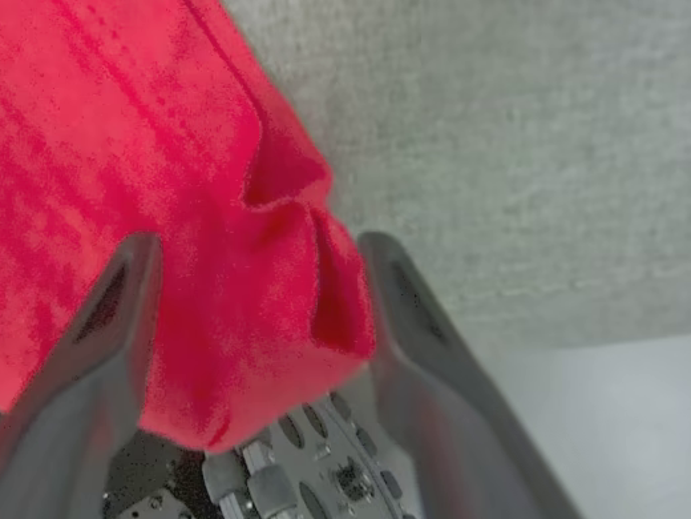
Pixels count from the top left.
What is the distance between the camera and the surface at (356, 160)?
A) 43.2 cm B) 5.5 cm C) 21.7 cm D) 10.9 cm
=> D
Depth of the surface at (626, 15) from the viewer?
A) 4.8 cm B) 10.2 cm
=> B
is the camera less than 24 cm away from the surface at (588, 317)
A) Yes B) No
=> A
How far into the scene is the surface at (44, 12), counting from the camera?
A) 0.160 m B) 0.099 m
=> B
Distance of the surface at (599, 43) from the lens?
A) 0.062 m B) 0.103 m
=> B
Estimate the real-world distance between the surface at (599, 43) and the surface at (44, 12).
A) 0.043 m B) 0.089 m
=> B
